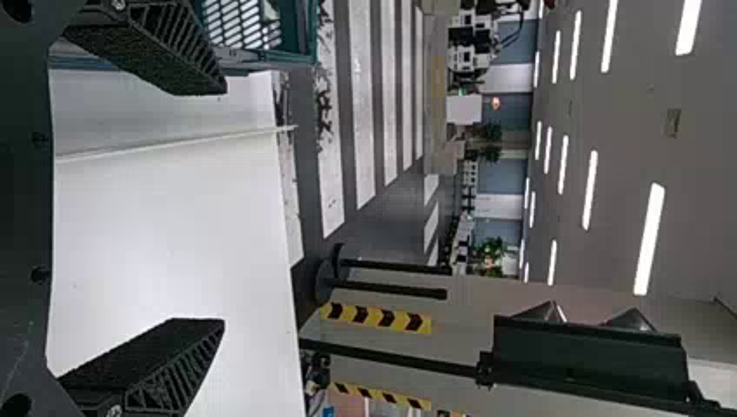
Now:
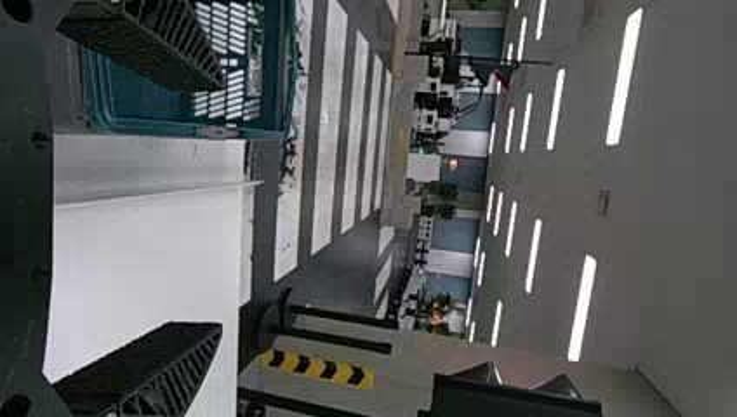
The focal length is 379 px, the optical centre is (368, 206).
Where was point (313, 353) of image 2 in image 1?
[370, 303]
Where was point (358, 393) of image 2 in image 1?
[418, 338]
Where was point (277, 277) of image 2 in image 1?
[326, 233]
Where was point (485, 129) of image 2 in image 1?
[528, 60]
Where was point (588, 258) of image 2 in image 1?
[655, 186]
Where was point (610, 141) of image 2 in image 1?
[681, 51]
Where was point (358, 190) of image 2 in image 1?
[399, 140]
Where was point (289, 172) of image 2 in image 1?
[326, 127]
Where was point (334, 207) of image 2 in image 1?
[376, 159]
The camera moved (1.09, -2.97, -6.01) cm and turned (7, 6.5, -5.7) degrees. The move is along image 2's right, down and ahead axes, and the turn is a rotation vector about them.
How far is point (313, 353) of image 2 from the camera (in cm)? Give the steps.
Match in image 1: (370, 303)
Lens distortion: small
With the camera's turn undone = (370, 303) rotated by (-7, -6.5, 5.7) degrees = (314, 353)
Disparity in x = 314 - 313 = 1 px, too small to triangulate
Estimated depth ≈ 269.2 cm
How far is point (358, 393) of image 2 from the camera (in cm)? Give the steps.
Match in image 1: (418, 338)
Lens distortion: small
With the camera's turn undone = (418, 338) rotated by (-7, -6.5, 5.7) degrees = (360, 394)
Disparity in x = 360 - 358 = 2 px, too small to triangulate
Estimated depth ≈ 248.8 cm
